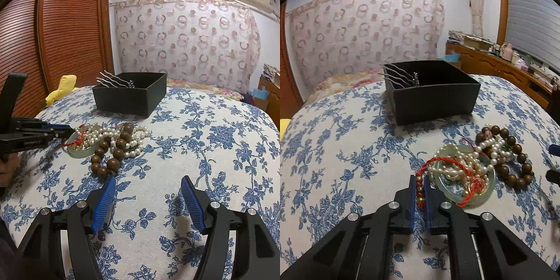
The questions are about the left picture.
Prompt: Distance from the spot at pixel (248,134) to the wooden beads at (113,165)?
[A] 24 cm
[B] 80 cm
[C] 44 cm
[D] 146 cm
Response: A

Prompt: From the camera, how far is the wooden beads at (113,165)?
[A] 15 cm
[B] 9 cm
Response: A

Prompt: Compared with the spot at pixel (160,104), is the spot at pixel (236,176) closer to the camera?
[A] No
[B] Yes
Response: B

